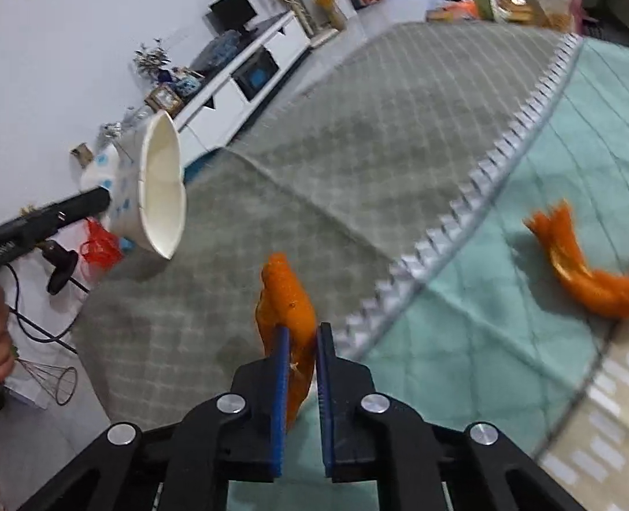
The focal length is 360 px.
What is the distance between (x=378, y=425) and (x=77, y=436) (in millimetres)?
1686

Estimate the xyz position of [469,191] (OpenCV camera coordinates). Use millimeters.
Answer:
(78, -32, 164)

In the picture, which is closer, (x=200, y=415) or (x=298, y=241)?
(x=200, y=415)

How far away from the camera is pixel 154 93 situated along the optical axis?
168.3 cm

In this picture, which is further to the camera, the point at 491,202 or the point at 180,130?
the point at 180,130

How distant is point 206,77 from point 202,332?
2.097 metres

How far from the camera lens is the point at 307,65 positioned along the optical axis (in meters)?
2.381

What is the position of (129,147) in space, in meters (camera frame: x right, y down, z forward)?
(-0.124, -0.072, 0.207)

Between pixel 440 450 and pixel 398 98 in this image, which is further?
pixel 398 98

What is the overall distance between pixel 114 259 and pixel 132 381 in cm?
154.6

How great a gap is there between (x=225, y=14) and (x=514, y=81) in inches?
105.18

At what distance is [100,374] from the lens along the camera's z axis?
0.207m

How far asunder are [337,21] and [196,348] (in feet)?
10.636

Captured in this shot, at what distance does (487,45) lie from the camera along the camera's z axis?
22.3 cm

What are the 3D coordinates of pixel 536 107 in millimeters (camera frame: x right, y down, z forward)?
(136, -88, 171)

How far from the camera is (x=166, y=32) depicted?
5.941 ft

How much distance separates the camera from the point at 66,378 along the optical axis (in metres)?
1.393

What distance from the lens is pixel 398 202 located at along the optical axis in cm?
17.9

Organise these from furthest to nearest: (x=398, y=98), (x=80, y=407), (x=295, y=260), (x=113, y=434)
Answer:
1. (x=80, y=407)
2. (x=398, y=98)
3. (x=295, y=260)
4. (x=113, y=434)

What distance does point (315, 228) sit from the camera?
0.626 feet

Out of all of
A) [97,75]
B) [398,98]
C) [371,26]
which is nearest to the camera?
[398,98]

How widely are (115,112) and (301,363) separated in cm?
203.3

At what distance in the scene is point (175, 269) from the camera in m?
0.225
